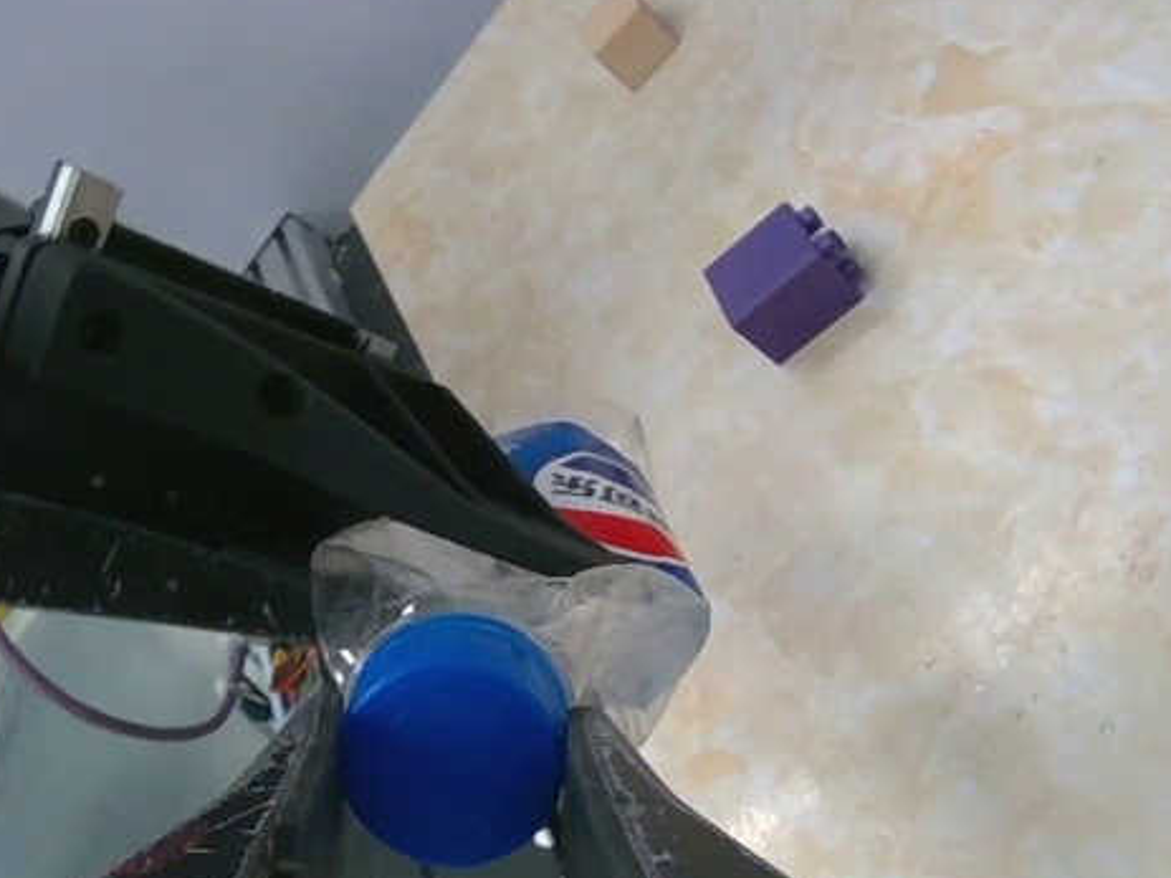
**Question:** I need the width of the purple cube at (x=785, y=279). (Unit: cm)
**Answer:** 4.4 cm.

